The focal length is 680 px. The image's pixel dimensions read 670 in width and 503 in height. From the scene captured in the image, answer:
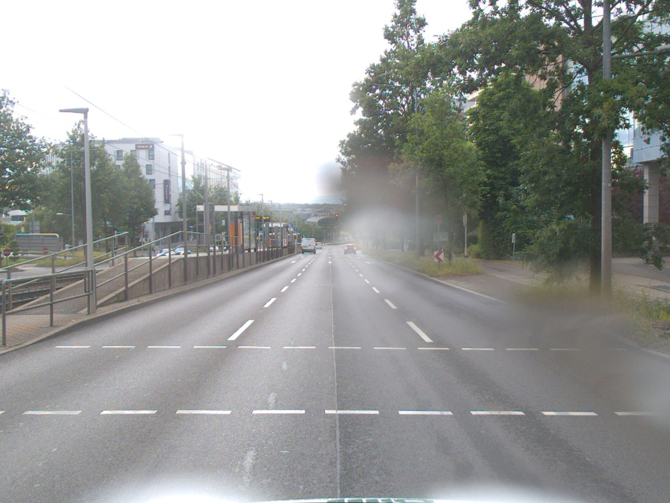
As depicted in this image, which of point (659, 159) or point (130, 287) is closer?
point (659, 159)

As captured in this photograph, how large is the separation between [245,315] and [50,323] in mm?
4124

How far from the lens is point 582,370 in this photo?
860 centimetres

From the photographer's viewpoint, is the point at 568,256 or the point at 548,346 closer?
the point at 548,346

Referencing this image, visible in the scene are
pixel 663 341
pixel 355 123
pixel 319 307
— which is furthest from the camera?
pixel 355 123

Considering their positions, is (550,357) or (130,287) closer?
(550,357)

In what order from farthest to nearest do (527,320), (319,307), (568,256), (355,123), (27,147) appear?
(27,147) → (355,123) → (319,307) → (568,256) → (527,320)

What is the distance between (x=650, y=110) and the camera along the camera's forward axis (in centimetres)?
1350

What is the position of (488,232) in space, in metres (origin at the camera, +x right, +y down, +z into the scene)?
(11.68, -1.37, 51.29)

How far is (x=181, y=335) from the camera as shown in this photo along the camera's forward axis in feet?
39.1

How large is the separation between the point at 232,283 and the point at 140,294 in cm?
894

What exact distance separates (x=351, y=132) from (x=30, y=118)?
25.2 meters

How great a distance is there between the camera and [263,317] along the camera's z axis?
1478cm

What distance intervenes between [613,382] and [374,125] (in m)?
36.6

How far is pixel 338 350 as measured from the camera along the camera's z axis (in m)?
10.2

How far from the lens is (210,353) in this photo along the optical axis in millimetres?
9960

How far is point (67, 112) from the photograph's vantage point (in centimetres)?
1426

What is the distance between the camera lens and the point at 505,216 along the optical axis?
4800cm

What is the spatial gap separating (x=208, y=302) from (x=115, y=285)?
2.48 meters

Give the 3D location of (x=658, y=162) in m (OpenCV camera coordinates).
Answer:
(7.48, -1.96, 15.50)

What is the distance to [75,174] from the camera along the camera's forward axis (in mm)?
70715

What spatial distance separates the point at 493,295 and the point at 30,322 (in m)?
13.7

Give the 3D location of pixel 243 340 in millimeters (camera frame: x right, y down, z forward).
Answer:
(-1517, 1402, 11259)
